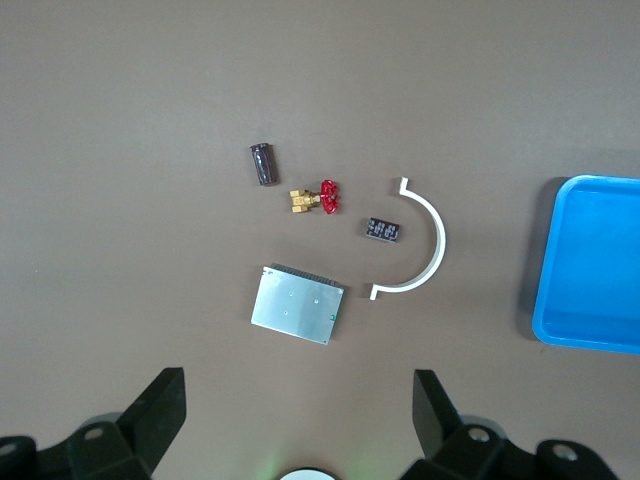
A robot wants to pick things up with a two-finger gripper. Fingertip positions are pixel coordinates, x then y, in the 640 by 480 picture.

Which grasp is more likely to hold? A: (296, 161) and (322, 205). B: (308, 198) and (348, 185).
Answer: B

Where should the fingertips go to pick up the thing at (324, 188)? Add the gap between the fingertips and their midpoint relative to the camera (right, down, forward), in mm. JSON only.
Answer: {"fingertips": [[315, 197], [342, 194]], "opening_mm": 43, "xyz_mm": [9, -74, 602]}

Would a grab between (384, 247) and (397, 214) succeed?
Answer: Yes

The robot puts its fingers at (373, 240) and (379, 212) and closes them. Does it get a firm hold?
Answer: Yes

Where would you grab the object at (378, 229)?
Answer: [[377, 242], [385, 213]]

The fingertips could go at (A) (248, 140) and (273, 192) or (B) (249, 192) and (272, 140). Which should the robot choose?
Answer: A

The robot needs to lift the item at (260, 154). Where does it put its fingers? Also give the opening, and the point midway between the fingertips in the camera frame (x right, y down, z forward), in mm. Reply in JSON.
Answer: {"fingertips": [[252, 168], [279, 161]], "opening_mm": 45, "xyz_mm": [-90, -125, 610]}

